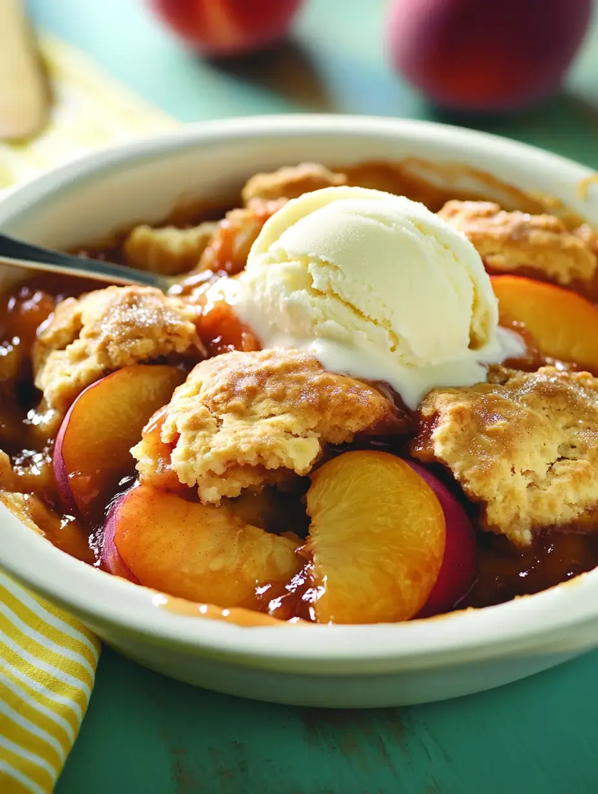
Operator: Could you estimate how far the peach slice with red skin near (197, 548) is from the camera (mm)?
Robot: 286mm from the camera.
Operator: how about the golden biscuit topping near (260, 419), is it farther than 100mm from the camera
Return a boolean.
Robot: True
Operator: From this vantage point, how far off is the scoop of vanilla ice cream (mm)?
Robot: 318mm from the camera.
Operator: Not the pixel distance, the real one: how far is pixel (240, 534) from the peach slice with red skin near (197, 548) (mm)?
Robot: Estimated: 11mm.
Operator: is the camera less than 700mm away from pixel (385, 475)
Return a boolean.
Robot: True
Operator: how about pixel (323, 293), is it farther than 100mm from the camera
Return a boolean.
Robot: True
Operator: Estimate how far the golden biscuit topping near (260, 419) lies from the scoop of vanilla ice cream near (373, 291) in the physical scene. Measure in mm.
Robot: My estimate is 47mm.
